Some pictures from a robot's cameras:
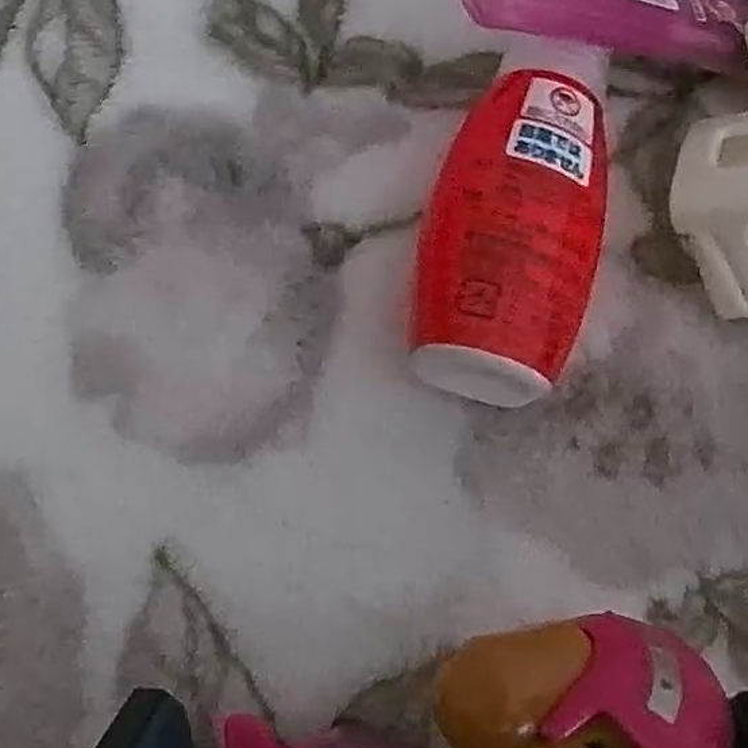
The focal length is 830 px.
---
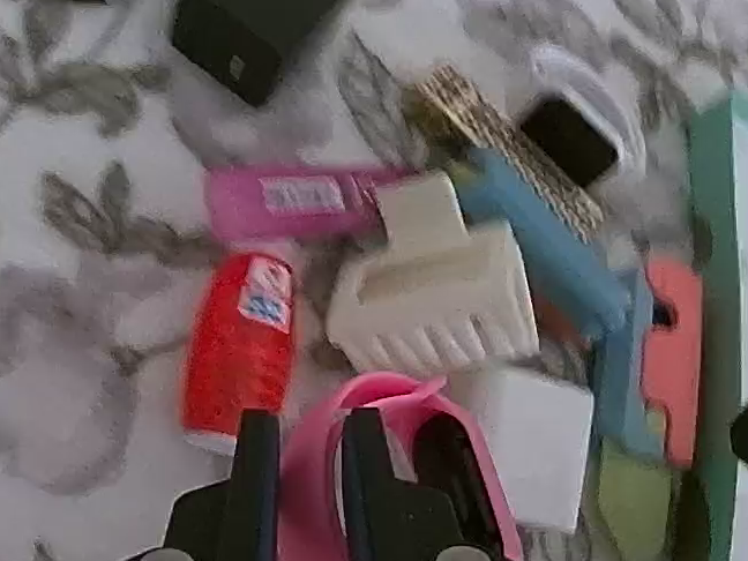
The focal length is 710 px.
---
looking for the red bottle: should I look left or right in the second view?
left
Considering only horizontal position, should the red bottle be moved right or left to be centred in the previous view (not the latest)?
left
